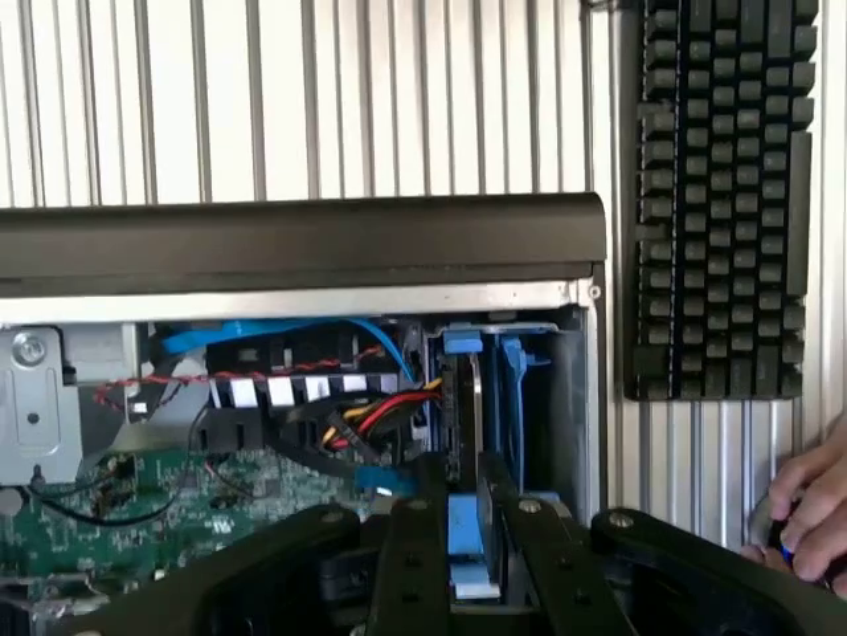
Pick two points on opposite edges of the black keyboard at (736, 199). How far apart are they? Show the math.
True size ≈ 11.9 cm
Edge pixels: (639, 196), (807, 202)
Size in pixels = √((807 - 639)² + (202 - 196)²) = 168 px
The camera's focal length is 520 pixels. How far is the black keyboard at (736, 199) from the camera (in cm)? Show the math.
Distance = focal length · true size / size in pixels = 520 · 11.9 / 168 = 36.8 cm
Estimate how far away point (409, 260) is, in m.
0.213
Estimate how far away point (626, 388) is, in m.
0.386
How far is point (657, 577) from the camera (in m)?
0.094
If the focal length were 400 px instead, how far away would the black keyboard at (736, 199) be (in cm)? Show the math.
Distance = focal length · true size / size in pixels = 400 · 11.9 / 168 = 28.3 cm
